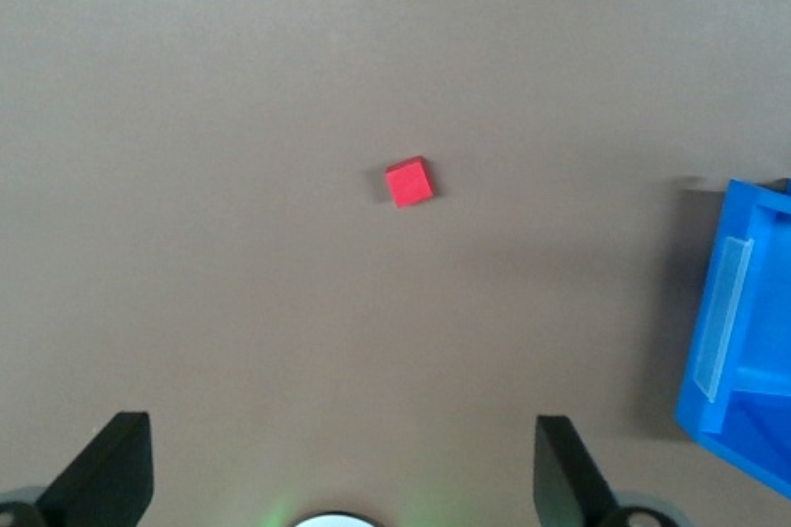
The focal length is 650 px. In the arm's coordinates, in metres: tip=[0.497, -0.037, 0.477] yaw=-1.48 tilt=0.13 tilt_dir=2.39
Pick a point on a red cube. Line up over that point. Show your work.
Red cube: at (410, 183)
Going straight down, the gripper lands at: (420, 195)
Error right in the image ≈ -0.009 m
Error up in the image ≈ 0.011 m
Image right, in the arm's axes = (cos(yaw), sin(yaw)) = (cos(-1.48), sin(-1.48)) = (0.091, -0.996)
Image up, in the arm's axes = (-sin(yaw), cos(yaw)) = (0.996, 0.091)
Move = error right × image right + error up × image up = -0.009 × (0.091, -0.996) + 0.011 × (0.996, 0.091) = (0.010, 0.010) m
Target = tip + move = (0.497, -0.037) + (0.010, 0.010) = (0.507, -0.027) m
Distance to move = √(0.010² + 0.010²) = 0.014 m
Lined up already (within 0.02 m)? 0.014 < 0.02, so yes
